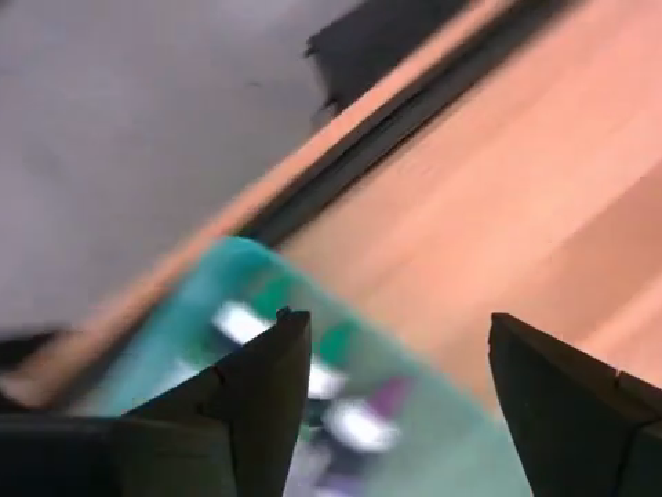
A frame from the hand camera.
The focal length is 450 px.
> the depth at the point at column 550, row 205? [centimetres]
That's 23cm.
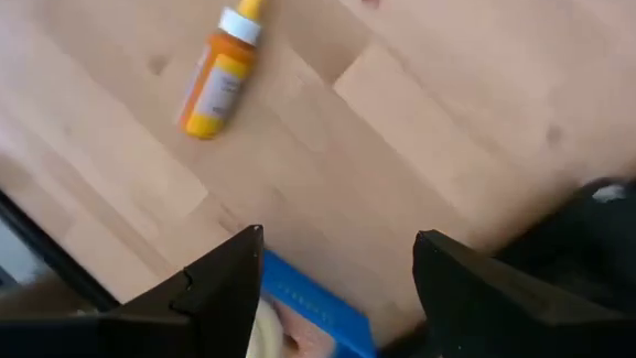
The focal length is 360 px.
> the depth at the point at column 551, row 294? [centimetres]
That's 7cm.
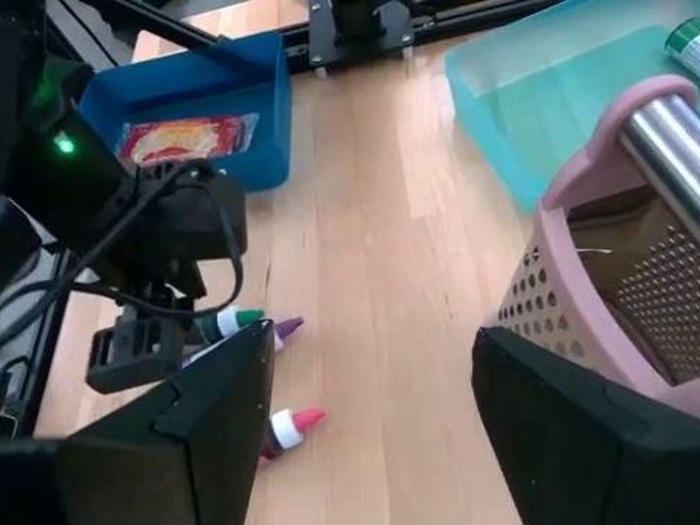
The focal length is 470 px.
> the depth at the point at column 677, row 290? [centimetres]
That's 28cm.
